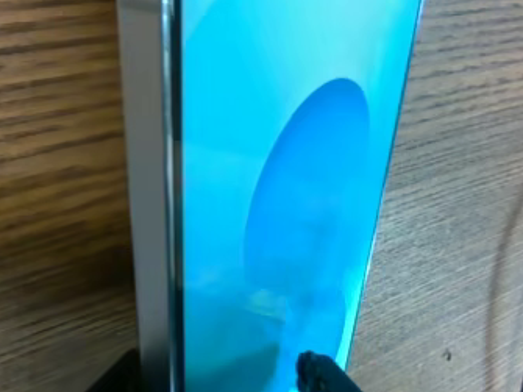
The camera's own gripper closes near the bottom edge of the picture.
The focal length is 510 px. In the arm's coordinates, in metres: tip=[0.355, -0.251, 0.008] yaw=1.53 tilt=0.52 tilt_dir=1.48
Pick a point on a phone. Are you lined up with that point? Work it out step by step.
Phone: at (272, 0)
Going straight down, the gripper lands at: (231, 377)
Offset right in the picture: about 0.006 m
Offset up in the picture: about 0.066 m
Picture right, in the arm's axes = (cos(yaw), sin(yaw)) = (cos(1.53), sin(1.53)) = (0.041, 0.999)
Picture up, in the arm's axes = (-sin(yaw), cos(yaw)) = (-0.999, 0.041)
Move = offset right * picture right + offset up * picture up = 0.006 * (0.041, 0.999) + 0.066 * (-0.999, 0.041) = (-0.066, 0.009) m
Goal = tip + move = (0.355, -0.251) + (-0.066, 0.009) = (0.289, -0.242) m
Distance to move = sqrt((-0.066)^2 + 0.009^2) = 0.067 m
Lined up (within 0.02 m)? 0.067 >= 0.02, so no
